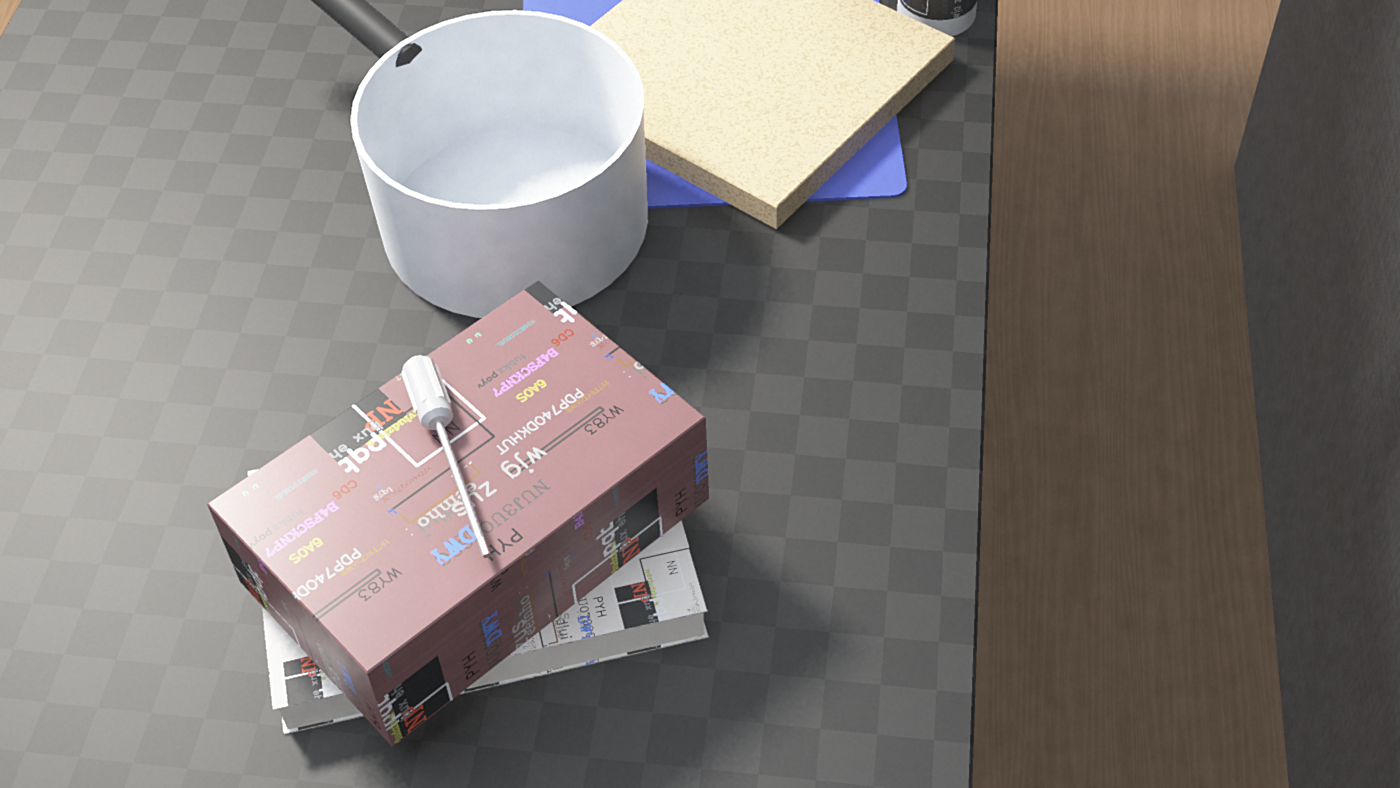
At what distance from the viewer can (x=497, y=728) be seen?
0.886m

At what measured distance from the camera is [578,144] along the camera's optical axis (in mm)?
1141

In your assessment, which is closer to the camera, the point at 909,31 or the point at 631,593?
the point at 631,593

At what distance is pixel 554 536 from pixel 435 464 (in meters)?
0.073

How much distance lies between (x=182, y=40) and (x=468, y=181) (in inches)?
10.24

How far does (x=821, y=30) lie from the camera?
118.0 cm

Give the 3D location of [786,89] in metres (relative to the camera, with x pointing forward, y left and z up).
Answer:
(1.145, -0.056, 0.196)

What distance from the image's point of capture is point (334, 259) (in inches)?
43.01

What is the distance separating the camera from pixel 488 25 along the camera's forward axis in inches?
42.87

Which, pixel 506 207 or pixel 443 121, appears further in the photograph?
pixel 443 121

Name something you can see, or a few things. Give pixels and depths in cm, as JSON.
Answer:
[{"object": "box", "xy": [770, 88], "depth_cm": 114.6}, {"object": "pot", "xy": [500, 145], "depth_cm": 114.3}]

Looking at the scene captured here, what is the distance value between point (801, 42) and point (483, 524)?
47.1cm

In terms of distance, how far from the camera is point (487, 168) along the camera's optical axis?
113.0 centimetres

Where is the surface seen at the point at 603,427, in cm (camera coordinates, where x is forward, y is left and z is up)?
(88.1, 4.8, -1.7)

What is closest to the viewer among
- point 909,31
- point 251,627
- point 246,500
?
point 246,500

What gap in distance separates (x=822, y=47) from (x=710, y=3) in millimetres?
88

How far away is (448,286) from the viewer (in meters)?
1.040

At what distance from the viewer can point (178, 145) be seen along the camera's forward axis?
1161 mm
